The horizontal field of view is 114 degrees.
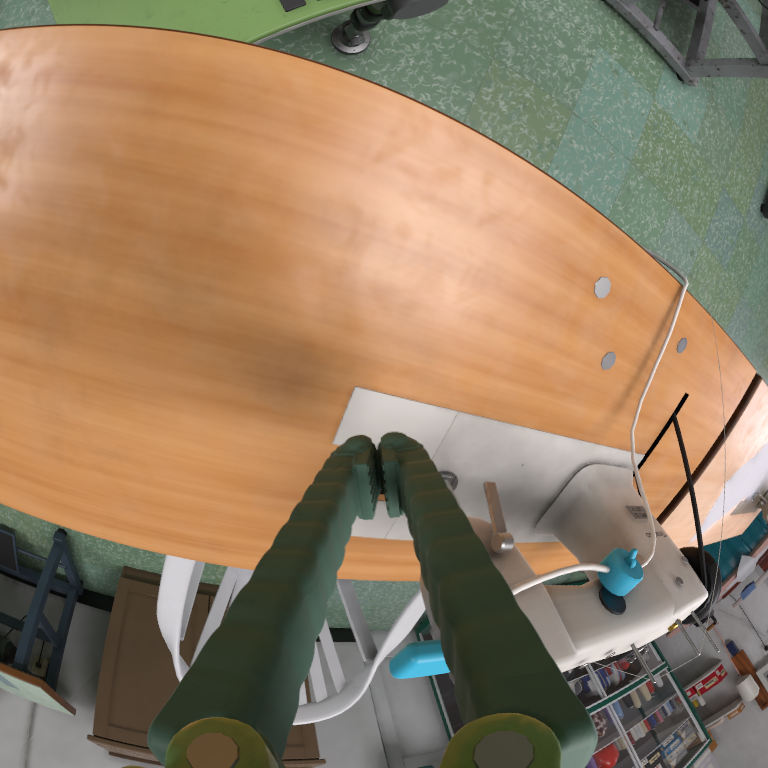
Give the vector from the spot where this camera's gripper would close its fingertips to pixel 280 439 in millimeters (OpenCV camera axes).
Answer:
(-84, -4, 86)

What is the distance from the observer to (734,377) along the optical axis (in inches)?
17.39

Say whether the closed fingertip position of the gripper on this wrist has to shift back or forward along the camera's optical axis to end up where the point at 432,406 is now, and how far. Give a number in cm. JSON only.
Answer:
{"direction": "forward", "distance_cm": 9.9}

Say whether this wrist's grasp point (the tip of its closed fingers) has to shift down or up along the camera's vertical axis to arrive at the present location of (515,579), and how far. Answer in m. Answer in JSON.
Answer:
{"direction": "down", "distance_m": 0.094}

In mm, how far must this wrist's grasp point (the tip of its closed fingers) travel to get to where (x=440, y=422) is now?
123

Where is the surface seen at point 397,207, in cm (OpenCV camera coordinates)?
(0.9, -11.9, 24.1)

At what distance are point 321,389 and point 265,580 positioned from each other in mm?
208

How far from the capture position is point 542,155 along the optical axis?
0.928 metres

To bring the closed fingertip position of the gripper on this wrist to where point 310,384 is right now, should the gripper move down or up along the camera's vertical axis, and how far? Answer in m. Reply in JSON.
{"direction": "up", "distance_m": 0.051}

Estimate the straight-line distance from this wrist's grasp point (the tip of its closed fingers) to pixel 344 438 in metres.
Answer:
0.102

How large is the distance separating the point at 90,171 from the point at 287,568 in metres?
0.269

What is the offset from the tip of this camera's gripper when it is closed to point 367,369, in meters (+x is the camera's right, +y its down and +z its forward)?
(-0.010, -0.062, 0.070)

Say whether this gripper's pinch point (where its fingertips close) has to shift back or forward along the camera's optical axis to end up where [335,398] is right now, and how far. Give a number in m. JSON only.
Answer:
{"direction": "forward", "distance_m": 0.077}

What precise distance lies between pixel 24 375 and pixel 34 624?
1539 mm

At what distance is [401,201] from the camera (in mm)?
239

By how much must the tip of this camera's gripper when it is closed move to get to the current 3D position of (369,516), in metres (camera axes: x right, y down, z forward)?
(-0.005, 0.019, -0.034)

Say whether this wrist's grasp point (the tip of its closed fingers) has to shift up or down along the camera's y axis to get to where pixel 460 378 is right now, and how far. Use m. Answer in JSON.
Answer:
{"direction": "up", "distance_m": 0.056}

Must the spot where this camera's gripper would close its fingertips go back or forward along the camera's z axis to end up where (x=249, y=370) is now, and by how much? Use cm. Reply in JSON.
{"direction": "forward", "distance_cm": 4.9}

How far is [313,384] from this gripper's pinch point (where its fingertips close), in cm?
9.9

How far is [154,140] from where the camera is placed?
181 mm
